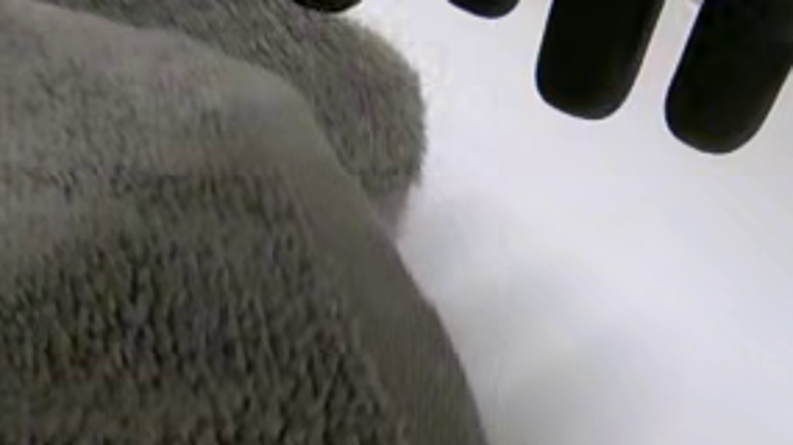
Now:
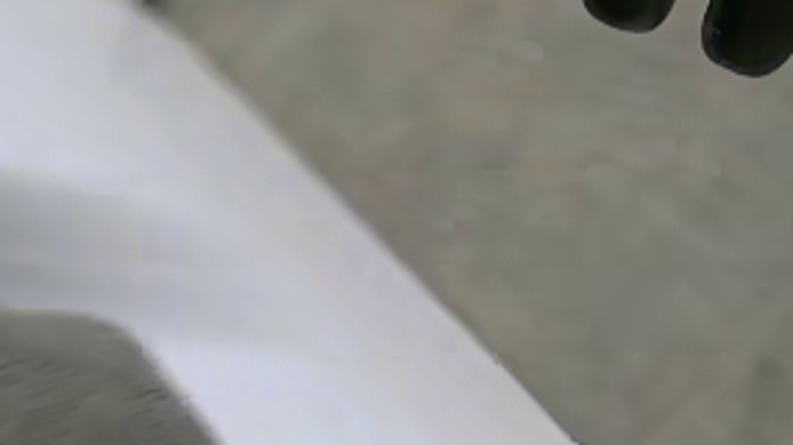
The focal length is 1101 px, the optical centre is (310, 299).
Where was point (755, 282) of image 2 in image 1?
out of view
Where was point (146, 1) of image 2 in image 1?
out of view
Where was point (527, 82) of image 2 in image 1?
out of view
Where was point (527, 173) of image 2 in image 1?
out of view
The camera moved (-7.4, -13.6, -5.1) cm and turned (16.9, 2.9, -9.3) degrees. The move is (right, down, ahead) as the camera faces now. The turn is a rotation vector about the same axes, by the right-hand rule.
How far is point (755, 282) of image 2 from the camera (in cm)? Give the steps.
Match in image 1: out of view, so can't triangulate
Depth by eye ≈ 63.9 cm
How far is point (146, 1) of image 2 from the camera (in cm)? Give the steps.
Match in image 1: out of view, so can't triangulate
Depth by eye ≈ 94.4 cm
